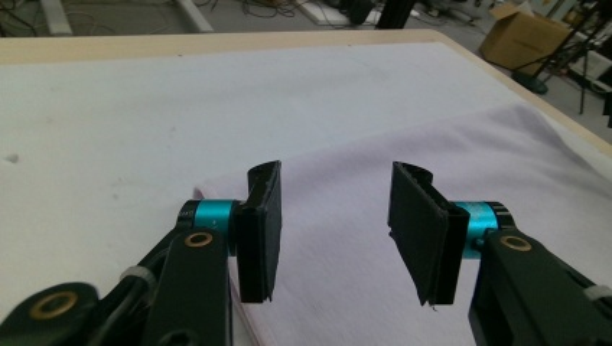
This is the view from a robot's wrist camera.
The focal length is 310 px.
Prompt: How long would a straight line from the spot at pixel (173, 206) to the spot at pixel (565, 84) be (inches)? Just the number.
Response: 126.9

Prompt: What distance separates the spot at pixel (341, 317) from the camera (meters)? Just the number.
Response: 0.153

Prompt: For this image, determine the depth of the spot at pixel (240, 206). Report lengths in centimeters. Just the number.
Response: 7.5

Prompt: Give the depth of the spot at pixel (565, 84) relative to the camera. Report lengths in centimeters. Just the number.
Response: 246.7

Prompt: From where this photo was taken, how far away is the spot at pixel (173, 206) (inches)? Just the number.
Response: 6.7

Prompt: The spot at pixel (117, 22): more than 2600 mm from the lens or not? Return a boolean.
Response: False

